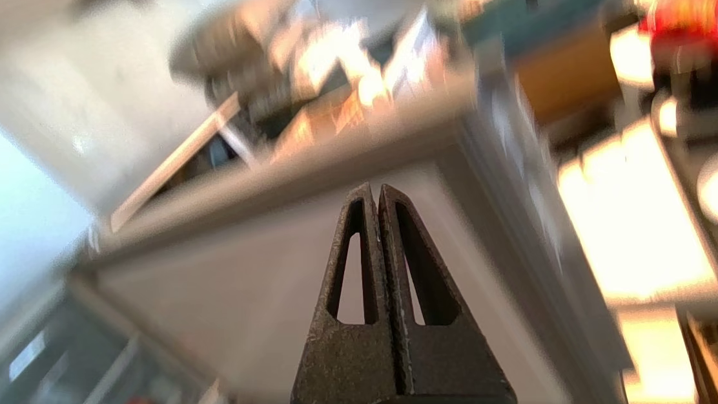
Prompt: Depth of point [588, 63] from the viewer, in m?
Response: About 0.74 meters.

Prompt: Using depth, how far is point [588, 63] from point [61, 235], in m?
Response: They're about 0.86 meters apart.

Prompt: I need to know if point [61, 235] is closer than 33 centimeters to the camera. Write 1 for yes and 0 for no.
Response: 0

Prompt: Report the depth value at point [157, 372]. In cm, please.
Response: That's 69 centimeters.

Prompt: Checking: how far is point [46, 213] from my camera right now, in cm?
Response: About 53 centimeters.

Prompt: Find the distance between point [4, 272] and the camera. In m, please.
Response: 0.48 meters or so.

